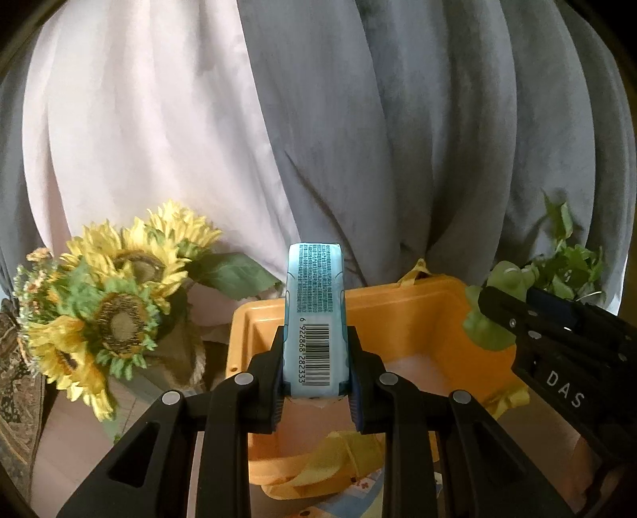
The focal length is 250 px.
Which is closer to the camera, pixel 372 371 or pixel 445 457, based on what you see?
pixel 445 457

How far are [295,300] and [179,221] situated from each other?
0.173 meters

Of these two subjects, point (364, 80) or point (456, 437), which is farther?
point (364, 80)

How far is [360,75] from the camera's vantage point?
0.188 meters

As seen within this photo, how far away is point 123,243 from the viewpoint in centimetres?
18.6

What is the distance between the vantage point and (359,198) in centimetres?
27.8

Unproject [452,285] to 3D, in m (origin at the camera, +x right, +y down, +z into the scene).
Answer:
(0.183, 0.019, 0.290)

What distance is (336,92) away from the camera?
20.4cm

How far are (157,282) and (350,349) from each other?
15.4 centimetres

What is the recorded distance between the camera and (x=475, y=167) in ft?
0.757

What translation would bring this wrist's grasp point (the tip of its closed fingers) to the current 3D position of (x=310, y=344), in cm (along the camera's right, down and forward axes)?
(-0.2, -0.7, -4.1)

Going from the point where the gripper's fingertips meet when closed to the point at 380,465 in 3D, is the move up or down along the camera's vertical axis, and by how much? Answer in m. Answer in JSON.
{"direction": "down", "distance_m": 0.090}

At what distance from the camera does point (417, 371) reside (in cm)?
32.1

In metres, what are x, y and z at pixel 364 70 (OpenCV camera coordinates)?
(0.050, -0.204, 0.184)

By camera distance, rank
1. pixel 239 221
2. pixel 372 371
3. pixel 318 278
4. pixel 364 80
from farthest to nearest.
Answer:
pixel 239 221 > pixel 364 80 > pixel 318 278 > pixel 372 371

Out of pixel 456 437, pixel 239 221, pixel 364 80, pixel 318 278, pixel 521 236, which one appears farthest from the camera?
pixel 521 236

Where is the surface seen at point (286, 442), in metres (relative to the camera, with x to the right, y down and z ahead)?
(-0.034, 0.206, 0.240)

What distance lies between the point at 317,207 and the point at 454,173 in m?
0.208

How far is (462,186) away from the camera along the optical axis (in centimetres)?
26.9

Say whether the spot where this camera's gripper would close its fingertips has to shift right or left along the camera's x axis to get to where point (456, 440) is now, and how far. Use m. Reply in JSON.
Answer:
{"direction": "right", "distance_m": 0.040}

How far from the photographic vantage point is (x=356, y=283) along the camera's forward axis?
38.9 centimetres

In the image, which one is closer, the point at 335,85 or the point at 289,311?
the point at 289,311

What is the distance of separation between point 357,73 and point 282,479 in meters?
0.348

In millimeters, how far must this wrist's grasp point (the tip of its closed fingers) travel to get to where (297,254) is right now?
47

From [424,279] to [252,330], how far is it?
22.1cm

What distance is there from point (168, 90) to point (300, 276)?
0.276m

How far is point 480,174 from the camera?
22.6 centimetres
